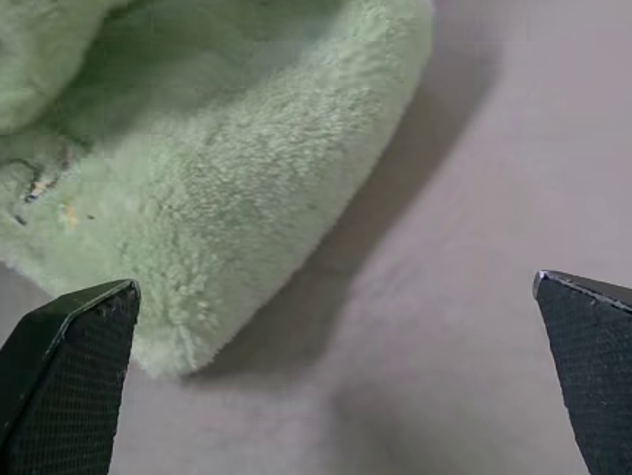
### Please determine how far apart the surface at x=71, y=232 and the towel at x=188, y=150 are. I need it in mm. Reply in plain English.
About 33 millimeters, straight-line.

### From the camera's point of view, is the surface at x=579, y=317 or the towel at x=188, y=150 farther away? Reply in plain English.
The towel at x=188, y=150, I'd say.

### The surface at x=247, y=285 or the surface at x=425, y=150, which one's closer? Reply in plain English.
The surface at x=247, y=285 is the nearer one.

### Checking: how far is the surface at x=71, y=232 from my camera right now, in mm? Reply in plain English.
The depth is 131 millimeters.

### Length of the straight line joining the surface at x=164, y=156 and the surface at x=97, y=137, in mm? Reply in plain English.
Just about 22 millimeters.

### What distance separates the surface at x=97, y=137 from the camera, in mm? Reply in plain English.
140 millimeters from the camera.

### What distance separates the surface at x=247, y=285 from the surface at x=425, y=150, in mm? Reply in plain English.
Just about 60 millimeters.

